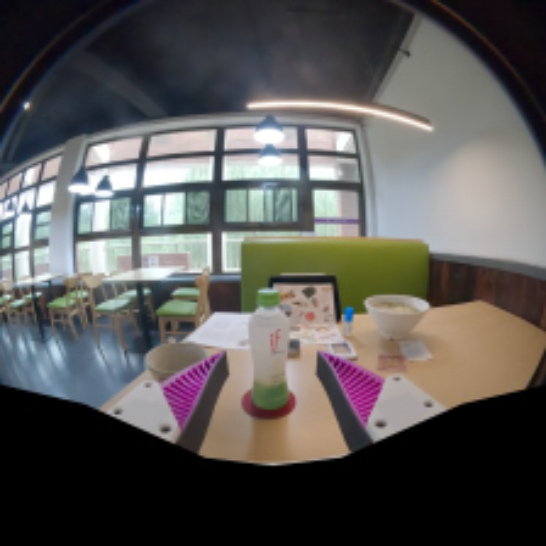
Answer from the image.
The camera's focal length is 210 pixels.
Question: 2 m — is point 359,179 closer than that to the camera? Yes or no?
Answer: No.

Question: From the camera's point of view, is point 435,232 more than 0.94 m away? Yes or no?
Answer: Yes.

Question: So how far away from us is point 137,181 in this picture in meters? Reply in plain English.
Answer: Roughly 2.59 m from the viewpoint.

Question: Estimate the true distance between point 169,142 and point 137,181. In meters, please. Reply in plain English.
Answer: Estimated: 0.79 m.

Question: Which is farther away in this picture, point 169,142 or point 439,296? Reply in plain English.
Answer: Point 169,142 sits farther back.

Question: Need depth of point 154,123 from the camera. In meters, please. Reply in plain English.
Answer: Estimated at 2.32 m.

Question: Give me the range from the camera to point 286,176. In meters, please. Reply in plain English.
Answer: The depth is 2.86 m.

